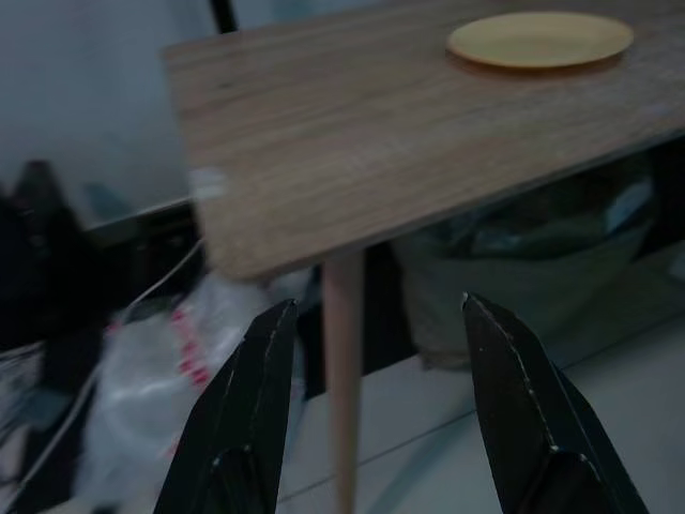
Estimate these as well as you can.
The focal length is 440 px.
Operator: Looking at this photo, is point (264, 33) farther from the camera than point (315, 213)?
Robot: yes
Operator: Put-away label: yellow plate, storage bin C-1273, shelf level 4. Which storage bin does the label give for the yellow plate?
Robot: The label gives storage bin C-1273.
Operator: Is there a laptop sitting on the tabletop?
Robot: No, there is no laptop on the tabletop.
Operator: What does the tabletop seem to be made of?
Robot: Wood or wood-look board
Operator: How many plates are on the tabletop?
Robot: Just one
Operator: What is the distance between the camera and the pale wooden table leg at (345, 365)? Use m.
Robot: Approximately 0.444 metres.
